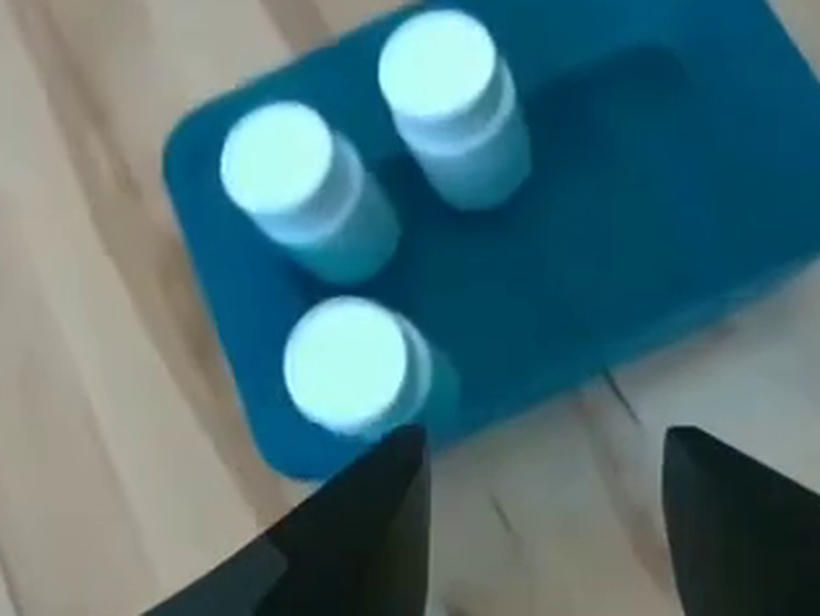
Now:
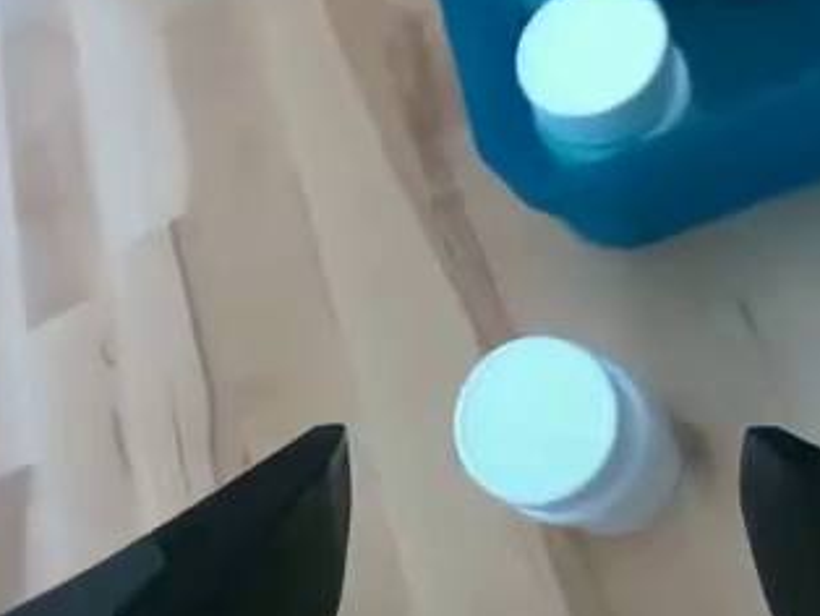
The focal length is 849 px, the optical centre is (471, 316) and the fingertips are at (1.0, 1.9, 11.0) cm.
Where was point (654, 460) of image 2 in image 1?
out of view
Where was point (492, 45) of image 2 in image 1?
[259, 326]
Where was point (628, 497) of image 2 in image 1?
out of view
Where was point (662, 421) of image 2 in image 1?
out of view
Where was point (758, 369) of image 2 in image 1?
[514, 559]
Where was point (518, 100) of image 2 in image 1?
[287, 383]
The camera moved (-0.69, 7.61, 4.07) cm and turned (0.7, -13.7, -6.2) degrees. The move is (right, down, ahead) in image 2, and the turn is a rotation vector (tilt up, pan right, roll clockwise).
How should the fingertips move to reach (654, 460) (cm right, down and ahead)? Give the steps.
Match in image 1: out of view, so can't triangulate
Depth by eye ~ 19.8 cm
Right of the camera = (x - centre x) * depth / focal length = (654 - 471) * 19.8 / 849 = 4.3 cm
Down from the camera = (y - centre y) * depth / focal length = (460 - 316) * 19.8 / 849 = 3.4 cm
Offset = (right, down, depth) - fingertips = (4.3, 3.4, 19.8) - (1.0, 1.9, 11.0) = (3.3, 1.5, 8.8) cm
If I closed now, would that point be between the fingertips? no
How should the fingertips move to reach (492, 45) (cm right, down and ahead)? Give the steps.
Match in image 1: (259, 326)
Lens distortion: small
Without the rotation = (259, 326) rotated by (-0.7, 13.7, 6.2) degrees = (465, 324)
Shift in y = 324 - 45 = 279 px
Pixels from centre = 324 - 316 = 8 px
Depth = (focal length * move down - pixels from centre * move ahead) / shift = (849 * 7.61 - 8 * 4.07) / 279 = (6460.89 - 32.56) / 279 = 6428.33 / 279 = 23.0 cm
Right of the camera = (x - centre x) * depth / focal length = (492 - 471) * 23.0 / 849 = 0.6 cm
Down from the camera = (y - centre y) * depth / focal length = (45 - 316) * 23.0 / 849 = -7.3 cm
Offset = (right, down, depth) - fingertips = (0.6, -7.3, 23.0) - (1.0, 1.9, 11.0) = (-0.4, -9.2, 12.0) cm
If I closed now, would that point be between the fingertips? no
